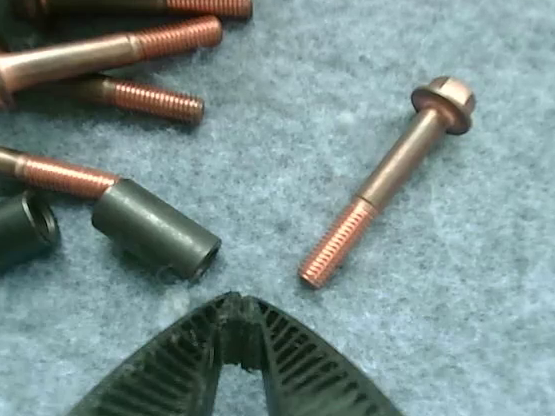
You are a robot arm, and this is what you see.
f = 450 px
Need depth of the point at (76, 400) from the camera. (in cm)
Approx. 13.0 centimeters.
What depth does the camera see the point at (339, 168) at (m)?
Approx. 0.145 meters.
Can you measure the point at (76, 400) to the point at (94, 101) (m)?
Approx. 0.090 meters.
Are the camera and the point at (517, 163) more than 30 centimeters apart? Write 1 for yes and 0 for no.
0
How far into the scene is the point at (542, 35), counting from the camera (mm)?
Approx. 155 millimeters.
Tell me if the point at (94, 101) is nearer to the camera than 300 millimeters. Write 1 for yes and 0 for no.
1
